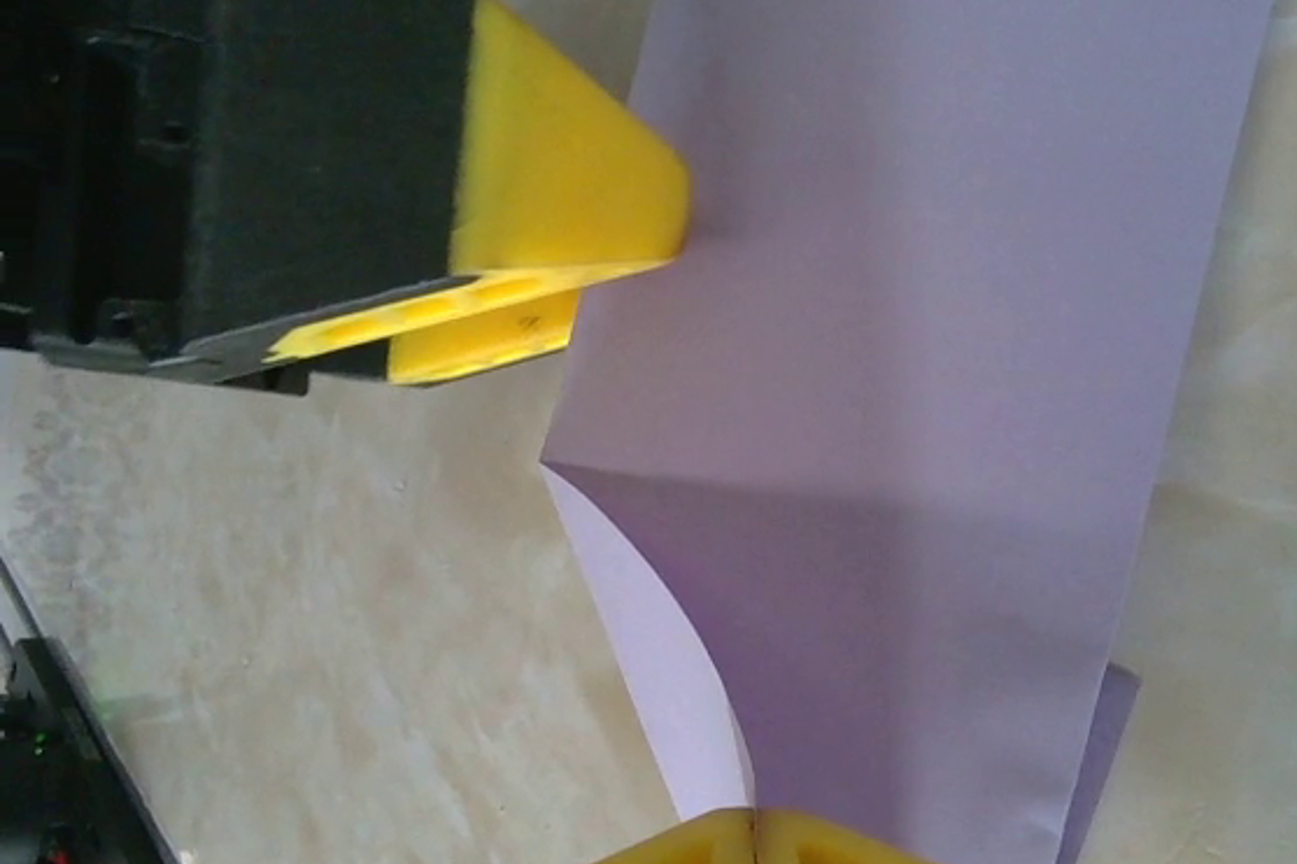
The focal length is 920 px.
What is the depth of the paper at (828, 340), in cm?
15.3
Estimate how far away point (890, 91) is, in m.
0.146
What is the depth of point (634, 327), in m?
0.164
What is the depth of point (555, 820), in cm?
20.3
